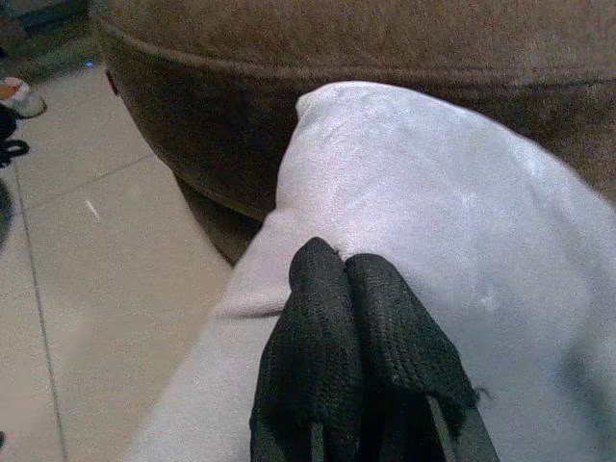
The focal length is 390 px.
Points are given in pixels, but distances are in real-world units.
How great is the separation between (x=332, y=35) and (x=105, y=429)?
49.2cm

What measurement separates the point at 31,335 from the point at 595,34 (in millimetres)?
689

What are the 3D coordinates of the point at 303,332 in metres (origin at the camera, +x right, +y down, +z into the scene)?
(-0.001, 0.016, 0.064)

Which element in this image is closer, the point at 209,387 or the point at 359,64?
the point at 209,387

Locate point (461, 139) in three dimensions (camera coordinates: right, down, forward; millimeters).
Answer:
(64, -40, 166)

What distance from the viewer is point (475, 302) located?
0.110 m

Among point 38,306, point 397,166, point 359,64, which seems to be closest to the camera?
point 397,166

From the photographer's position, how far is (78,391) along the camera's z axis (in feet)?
1.617

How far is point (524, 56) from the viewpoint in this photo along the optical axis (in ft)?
0.594

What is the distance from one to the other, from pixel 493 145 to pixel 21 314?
2.204 ft

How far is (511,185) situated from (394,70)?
3.24 inches

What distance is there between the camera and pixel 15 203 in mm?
745

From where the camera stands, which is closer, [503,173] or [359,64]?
[503,173]

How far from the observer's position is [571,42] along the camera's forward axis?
7.00 inches

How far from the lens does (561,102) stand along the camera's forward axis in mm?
190

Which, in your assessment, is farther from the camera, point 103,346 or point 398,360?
point 103,346

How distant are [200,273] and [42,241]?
0.315 metres

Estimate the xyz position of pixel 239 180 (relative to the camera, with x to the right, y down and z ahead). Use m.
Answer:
(-0.053, -0.039, 0.290)

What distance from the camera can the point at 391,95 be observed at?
178 millimetres

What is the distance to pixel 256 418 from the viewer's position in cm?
6.0

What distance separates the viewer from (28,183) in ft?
2.551

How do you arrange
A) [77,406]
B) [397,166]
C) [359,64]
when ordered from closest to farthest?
[397,166]
[359,64]
[77,406]

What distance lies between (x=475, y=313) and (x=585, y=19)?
6.18 inches
